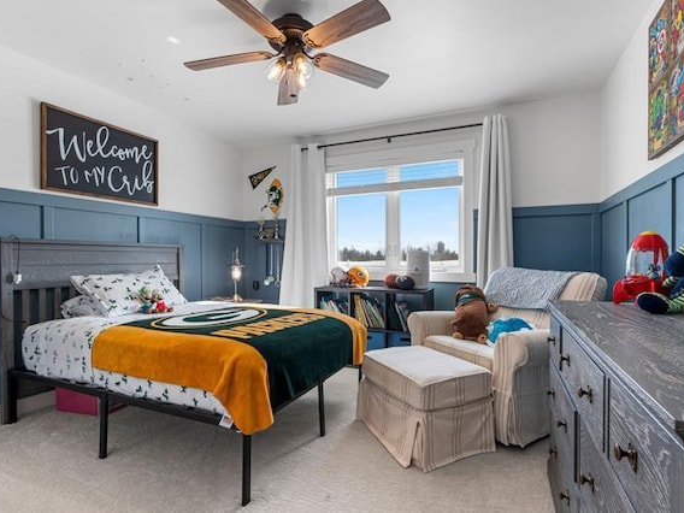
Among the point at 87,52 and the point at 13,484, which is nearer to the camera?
the point at 13,484

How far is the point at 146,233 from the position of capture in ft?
11.0

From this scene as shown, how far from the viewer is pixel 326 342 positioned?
2061mm

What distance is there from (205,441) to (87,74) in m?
2.71

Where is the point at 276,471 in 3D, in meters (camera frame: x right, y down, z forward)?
(-0.32, 1.06, 1.82)

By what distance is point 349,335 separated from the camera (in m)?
2.31

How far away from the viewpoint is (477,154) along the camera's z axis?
345 centimetres

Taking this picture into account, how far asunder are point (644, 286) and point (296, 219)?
125 inches

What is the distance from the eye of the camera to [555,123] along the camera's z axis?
10.3ft

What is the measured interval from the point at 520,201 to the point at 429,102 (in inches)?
47.5

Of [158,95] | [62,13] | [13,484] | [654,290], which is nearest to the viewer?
[654,290]

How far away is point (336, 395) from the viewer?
2.81m

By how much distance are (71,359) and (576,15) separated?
11.2 ft

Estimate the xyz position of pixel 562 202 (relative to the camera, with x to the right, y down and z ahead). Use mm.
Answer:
(1919, -466, 3163)

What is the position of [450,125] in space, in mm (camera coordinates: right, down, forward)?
(1051, -1258, 3530)

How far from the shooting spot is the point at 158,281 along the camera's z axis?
119 inches

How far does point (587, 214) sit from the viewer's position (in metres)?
3.09

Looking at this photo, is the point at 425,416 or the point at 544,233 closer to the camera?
the point at 425,416

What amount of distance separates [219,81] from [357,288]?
6.94 ft

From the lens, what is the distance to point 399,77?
2763 mm

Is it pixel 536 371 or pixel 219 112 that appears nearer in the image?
pixel 536 371

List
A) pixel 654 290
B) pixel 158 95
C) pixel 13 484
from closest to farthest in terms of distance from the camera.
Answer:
pixel 654 290 < pixel 13 484 < pixel 158 95

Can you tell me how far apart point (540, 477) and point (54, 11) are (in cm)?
349
